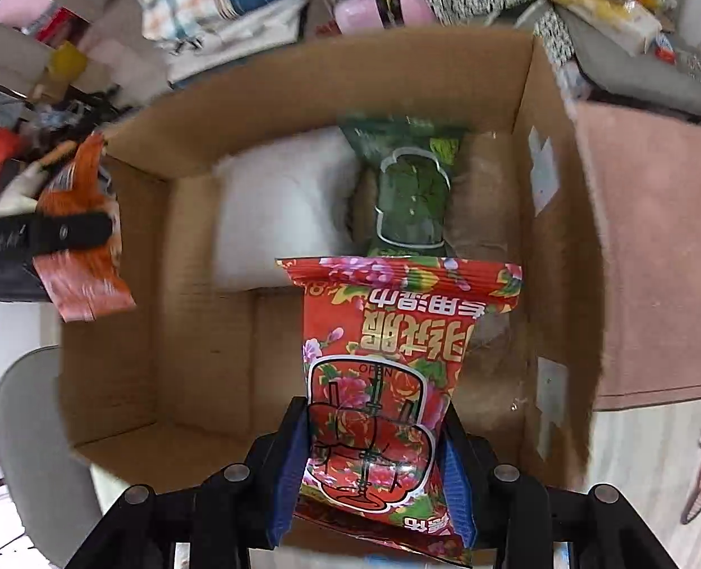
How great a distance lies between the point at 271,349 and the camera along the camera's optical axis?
25.4 centimetres

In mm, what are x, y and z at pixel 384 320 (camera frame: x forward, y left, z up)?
(102, -10, -11)

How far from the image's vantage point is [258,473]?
7.5 cm

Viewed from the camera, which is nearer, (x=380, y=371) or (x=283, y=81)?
(x=380, y=371)

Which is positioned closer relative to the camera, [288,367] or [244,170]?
[244,170]

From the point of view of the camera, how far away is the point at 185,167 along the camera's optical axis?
0.892 ft

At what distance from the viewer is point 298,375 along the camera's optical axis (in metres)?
0.246

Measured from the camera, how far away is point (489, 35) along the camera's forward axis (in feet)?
0.420

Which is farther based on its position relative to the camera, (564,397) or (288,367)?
(288,367)

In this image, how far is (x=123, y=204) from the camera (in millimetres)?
255

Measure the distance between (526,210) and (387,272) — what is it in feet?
0.478

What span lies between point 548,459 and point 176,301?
306 millimetres

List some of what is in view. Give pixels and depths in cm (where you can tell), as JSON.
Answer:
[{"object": "pink mat", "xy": [697, 251]}, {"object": "orange packet", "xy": [86, 273], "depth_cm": 15.4}, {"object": "green packet", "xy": [412, 195], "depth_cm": 18.1}, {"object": "striped wooden table", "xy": [654, 498]}, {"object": "grey chair", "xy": [36, 442]}, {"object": "white soft pack", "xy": [282, 217], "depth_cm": 20.2}]

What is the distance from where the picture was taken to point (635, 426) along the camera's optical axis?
0.575 feet

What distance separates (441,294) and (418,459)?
5.3 cm

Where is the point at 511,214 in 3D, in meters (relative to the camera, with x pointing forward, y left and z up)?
(0.213, -0.108, 0.049)

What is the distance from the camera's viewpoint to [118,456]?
194 millimetres

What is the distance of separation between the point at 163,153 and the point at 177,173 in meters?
0.039
